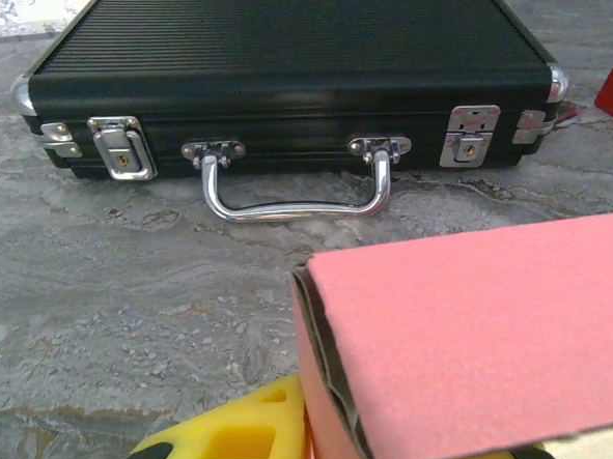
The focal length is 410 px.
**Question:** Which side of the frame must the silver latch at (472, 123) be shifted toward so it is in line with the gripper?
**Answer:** left

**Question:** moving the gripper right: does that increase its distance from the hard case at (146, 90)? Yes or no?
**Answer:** yes

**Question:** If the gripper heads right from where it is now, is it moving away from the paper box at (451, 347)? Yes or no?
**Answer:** no

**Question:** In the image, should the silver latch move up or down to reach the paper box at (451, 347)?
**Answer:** down

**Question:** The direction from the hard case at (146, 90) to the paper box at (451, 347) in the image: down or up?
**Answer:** down

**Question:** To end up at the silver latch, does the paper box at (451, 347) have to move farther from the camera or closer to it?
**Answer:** farther

